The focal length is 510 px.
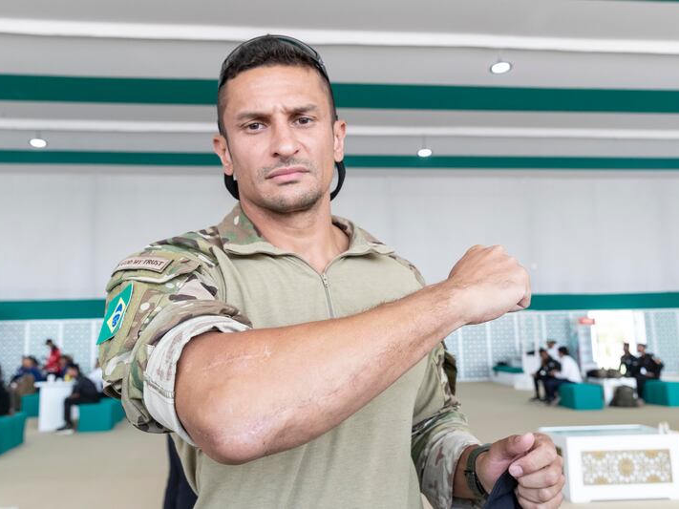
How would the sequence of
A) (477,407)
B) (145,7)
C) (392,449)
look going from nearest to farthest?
(392,449) < (145,7) < (477,407)

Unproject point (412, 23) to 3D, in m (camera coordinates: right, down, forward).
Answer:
(0.90, -2.86, 6.35)

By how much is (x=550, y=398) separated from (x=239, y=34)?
27.2 ft

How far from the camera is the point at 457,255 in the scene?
1386 centimetres

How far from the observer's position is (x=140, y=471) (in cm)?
539

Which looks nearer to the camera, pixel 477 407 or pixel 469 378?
pixel 477 407

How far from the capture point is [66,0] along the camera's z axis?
217 inches

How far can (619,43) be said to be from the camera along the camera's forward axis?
23.1ft

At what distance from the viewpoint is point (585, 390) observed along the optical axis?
29.5ft

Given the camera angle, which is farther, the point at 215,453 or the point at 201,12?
the point at 201,12

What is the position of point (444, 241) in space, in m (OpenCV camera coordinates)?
(2.85, -0.36, 13.96)

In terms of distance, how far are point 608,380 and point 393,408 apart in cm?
989

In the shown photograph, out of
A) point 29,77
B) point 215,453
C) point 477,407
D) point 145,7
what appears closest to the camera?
point 215,453

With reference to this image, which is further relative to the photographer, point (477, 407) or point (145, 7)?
point (477, 407)

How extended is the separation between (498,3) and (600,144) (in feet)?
23.5

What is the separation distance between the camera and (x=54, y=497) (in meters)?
4.57

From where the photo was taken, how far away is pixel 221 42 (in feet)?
21.0

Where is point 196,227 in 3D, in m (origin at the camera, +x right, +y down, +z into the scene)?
(-3.64, -0.68, 12.87)

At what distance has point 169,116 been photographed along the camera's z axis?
29.5ft

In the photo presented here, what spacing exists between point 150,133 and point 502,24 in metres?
6.74

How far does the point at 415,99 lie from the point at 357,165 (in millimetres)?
3925

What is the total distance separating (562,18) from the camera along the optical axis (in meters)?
6.38

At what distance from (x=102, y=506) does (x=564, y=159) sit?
1209 cm
